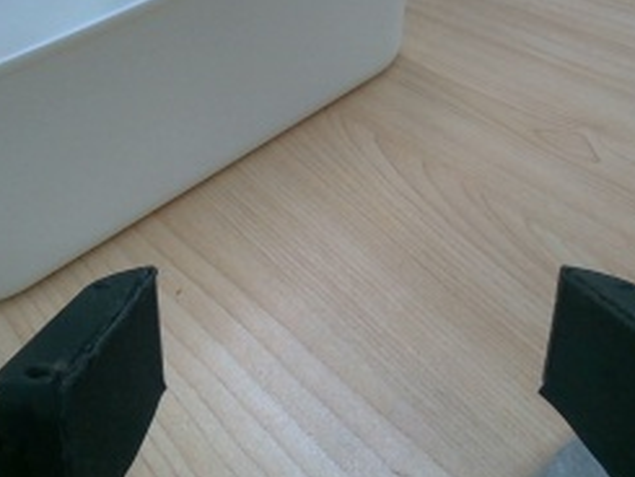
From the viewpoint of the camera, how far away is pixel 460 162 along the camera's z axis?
0.840 feet

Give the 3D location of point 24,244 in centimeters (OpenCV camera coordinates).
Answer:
(-11.2, 0.3, 21.2)

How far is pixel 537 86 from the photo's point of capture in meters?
0.287

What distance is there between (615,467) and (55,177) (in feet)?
0.637

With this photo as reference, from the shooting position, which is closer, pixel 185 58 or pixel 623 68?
pixel 185 58

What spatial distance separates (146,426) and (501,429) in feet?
0.411

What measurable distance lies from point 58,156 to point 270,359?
4.12 inches

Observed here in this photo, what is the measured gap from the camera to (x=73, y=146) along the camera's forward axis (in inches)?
7.96

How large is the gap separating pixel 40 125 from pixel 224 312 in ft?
0.300

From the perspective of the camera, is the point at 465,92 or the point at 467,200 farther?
the point at 465,92

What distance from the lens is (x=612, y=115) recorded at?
0.876 ft

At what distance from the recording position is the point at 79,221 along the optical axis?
0.223 m

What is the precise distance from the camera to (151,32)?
196mm

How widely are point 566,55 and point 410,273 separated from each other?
0.168 metres

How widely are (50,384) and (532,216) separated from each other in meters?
0.208

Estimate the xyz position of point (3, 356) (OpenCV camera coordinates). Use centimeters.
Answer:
(-12.0, 4.5, 20.9)

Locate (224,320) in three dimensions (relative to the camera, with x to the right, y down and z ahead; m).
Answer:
(-0.035, 0.031, 0.211)

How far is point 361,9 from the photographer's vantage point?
0.262m

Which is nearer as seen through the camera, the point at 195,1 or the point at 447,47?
the point at 195,1

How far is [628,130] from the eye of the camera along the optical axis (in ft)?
0.849

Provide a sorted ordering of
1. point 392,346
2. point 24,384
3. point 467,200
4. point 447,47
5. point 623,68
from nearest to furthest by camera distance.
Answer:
point 24,384
point 392,346
point 467,200
point 623,68
point 447,47

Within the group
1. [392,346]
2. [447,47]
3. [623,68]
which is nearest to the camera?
[392,346]

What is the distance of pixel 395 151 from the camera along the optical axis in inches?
10.42
